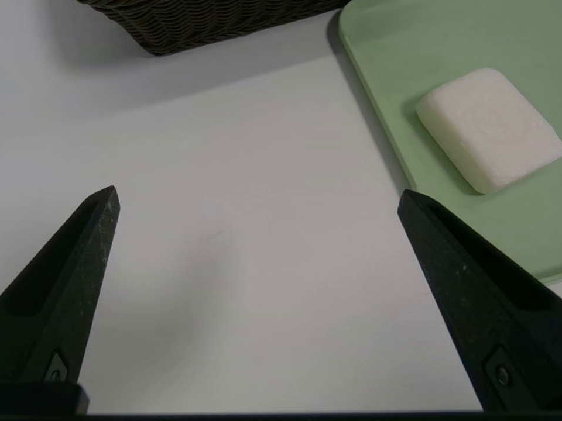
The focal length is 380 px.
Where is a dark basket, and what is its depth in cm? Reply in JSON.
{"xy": [171, 25], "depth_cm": 30.4}
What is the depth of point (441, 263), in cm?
9.9
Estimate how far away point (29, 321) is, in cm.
7.2
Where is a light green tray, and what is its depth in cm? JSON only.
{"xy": [418, 41], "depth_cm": 32.3}
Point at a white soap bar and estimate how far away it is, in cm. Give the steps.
Location: (494, 135)
Edges: (452, 81), (526, 175)
Apparent size = sqrt((526 - 452)**2 + (175 - 81)**2) = 120 px
Actual size ~ 8.3 cm
Depth = focal length * actual size / apparent size = 380 * 8.3 / 120 = 26.3 cm
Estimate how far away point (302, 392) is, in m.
0.24
